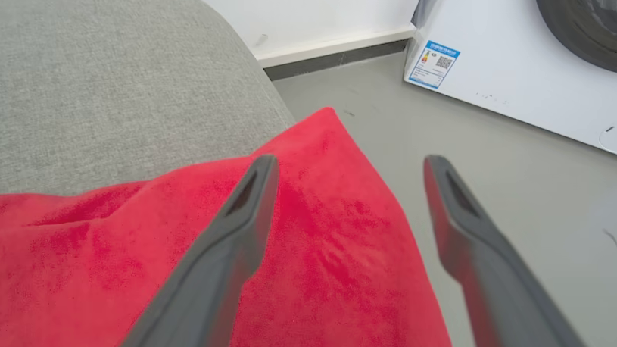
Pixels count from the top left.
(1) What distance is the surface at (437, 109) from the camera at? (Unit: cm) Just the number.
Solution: 77.9
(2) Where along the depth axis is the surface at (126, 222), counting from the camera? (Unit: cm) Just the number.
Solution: 16.0
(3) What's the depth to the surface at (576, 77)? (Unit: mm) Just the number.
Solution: 659
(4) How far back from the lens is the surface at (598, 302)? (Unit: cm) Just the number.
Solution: 58.5
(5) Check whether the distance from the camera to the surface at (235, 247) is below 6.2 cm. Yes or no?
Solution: no
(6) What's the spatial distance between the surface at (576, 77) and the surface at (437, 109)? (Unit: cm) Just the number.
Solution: 27.5
